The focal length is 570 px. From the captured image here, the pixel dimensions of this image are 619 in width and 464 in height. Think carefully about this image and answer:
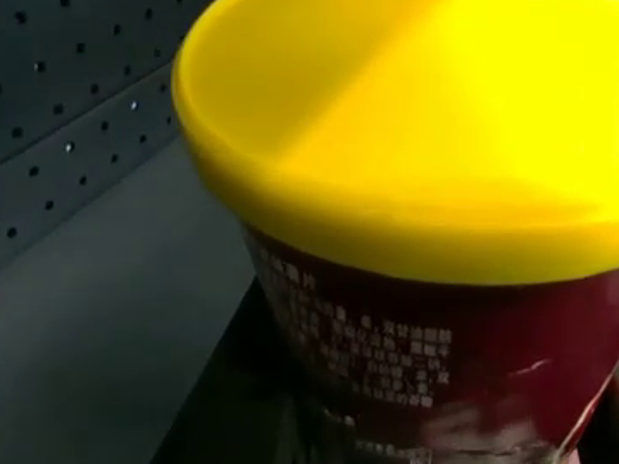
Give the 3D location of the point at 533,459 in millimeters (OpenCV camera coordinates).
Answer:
(32, 33, 76)

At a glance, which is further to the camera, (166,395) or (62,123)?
(62,123)

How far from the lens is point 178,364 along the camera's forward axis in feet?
0.885

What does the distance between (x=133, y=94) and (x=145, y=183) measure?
56mm

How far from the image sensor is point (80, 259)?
1.063ft

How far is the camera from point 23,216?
1.066 feet

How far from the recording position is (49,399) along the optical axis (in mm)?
264

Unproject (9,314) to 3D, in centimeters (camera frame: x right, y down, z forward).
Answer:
(-14.7, 4.2, 30.0)

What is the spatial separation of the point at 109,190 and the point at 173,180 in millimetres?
38

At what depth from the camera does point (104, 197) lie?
1.198 feet

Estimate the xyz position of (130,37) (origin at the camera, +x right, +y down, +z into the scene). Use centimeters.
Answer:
(-10.3, -11.3, 35.0)

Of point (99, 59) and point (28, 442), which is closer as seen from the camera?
point (28, 442)

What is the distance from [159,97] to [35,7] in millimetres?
105

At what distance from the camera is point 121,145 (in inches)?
14.66

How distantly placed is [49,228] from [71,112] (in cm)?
6.6

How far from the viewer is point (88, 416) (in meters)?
0.256

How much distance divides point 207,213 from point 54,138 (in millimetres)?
89

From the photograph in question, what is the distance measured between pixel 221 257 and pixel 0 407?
0.122m

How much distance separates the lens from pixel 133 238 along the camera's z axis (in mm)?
336

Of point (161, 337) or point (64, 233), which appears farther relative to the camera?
point (64, 233)

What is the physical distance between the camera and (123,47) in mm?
348
